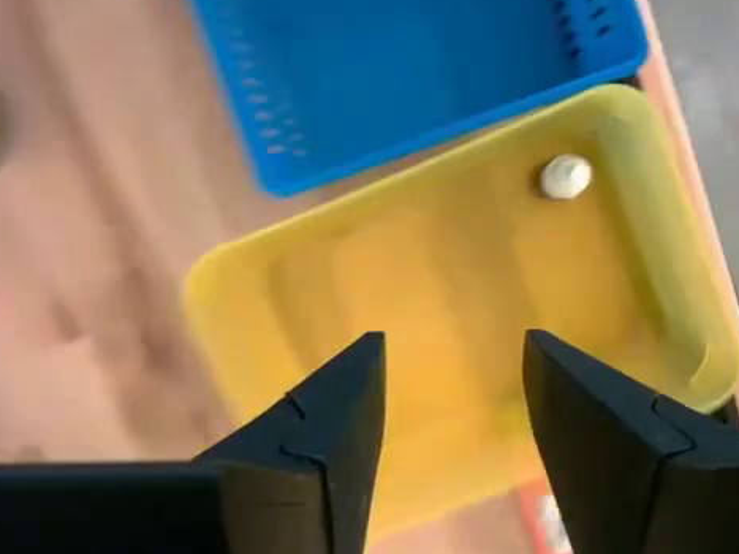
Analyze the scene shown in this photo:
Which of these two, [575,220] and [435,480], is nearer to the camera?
[435,480]

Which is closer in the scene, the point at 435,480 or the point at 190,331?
the point at 435,480

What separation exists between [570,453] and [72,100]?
27.2 centimetres

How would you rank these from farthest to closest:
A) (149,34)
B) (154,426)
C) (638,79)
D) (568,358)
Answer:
1. (154,426)
2. (149,34)
3. (638,79)
4. (568,358)

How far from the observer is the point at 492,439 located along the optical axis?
0.237 m

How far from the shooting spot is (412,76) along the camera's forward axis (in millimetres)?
237

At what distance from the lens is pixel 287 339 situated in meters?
0.258

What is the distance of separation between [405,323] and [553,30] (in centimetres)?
15.3

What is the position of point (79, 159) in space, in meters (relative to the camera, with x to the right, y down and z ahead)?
(-0.139, -0.057, 0.260)

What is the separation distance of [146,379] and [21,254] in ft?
0.284

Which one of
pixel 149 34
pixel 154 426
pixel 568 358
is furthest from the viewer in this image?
pixel 154 426

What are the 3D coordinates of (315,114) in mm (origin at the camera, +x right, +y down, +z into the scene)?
(-25, -76, 244)

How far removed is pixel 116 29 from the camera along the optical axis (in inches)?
9.86

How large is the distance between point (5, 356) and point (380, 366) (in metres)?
0.263

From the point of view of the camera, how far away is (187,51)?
24.8 centimetres

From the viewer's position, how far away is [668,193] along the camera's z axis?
183 mm

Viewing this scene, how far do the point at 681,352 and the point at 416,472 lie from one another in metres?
0.128

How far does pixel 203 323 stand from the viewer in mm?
196

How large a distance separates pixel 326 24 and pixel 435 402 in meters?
0.188

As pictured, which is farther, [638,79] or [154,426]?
[154,426]

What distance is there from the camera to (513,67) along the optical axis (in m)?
0.231

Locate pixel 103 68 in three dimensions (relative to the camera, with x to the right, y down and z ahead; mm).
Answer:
(-125, -99, 253)

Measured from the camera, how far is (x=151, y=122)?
25.4 centimetres
